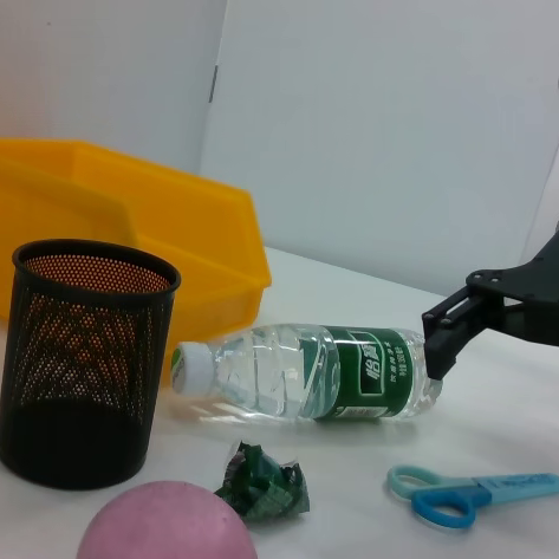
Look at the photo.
[request] To push the scissors away from the bottle located at (284, 371), which side of the scissors does my hand go on, left or right, from the camera's view?
[reply] left
[request] Suppose a sheet of paper hides the photo's left half. Would most of the yellow bin located at (21, 192) be hidden?
[reply] yes
[request] After flipping this image so top swaps with bottom, is the yellow bin located at (21, 192) on the left or right?
[reply] left
[request] If the photo were cut along a vertical line running between the scissors and the bottle located at (284, 371), which piece would hold the bottle located at (284, 371), the left or right one?
[reply] left
[request] If the pen holder located at (92, 301) were dragged vertically to the bottom of the photo, would the bottom-right quarter contain it?
[reply] no
